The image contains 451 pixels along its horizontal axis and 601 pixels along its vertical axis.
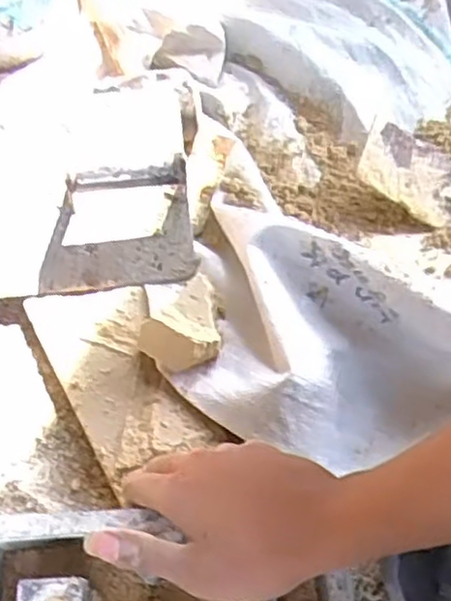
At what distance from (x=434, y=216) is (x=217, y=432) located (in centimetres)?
29.6

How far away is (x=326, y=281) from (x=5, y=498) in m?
0.31

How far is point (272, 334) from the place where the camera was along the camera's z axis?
554mm

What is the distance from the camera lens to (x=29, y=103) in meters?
0.63

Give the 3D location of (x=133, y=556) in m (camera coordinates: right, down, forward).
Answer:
(-0.051, 0.140, 0.378)

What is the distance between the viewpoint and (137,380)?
569 millimetres

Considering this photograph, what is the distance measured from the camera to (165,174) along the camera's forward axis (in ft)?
1.85

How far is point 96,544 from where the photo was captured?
15.41 inches

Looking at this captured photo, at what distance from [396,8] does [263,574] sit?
60.7cm

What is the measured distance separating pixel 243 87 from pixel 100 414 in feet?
1.21

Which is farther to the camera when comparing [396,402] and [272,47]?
[272,47]

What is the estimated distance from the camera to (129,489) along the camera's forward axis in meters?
0.43

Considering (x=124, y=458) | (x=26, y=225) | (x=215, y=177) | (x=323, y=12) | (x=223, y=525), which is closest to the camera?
(x=223, y=525)

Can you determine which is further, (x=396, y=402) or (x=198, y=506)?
(x=396, y=402)

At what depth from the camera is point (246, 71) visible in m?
0.74

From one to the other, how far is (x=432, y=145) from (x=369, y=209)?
0.09 metres

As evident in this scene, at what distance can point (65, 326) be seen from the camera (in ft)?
1.93

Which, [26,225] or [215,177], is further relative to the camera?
[215,177]

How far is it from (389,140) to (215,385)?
0.927 feet

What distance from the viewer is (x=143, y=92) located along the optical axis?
2.127 feet

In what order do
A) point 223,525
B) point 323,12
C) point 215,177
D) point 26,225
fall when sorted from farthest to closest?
point 323,12 > point 215,177 > point 26,225 > point 223,525

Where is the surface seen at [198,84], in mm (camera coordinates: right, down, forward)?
(-28, -207, 706)

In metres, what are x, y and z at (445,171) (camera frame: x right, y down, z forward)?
(0.204, -0.118, 0.694)
